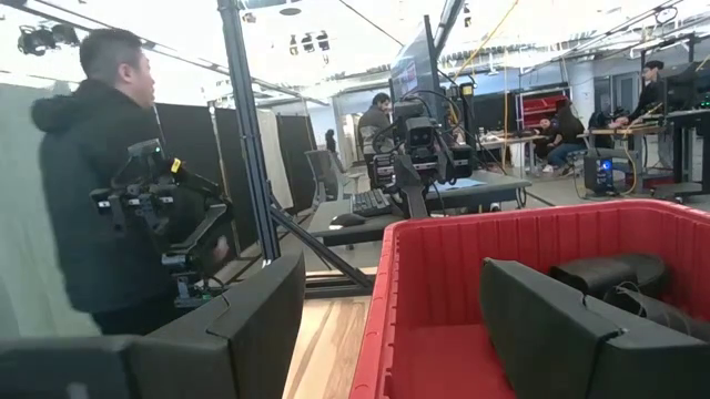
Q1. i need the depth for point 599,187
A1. Around 4.84 m

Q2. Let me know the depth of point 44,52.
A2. Around 3.44 m

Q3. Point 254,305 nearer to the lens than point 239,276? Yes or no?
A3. Yes

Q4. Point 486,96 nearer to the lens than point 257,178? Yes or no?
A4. No

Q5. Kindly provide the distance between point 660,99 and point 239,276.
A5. Around 4.99 m

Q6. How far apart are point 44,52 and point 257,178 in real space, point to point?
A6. Around 4.05 m

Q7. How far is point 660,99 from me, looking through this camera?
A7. Around 4.04 m

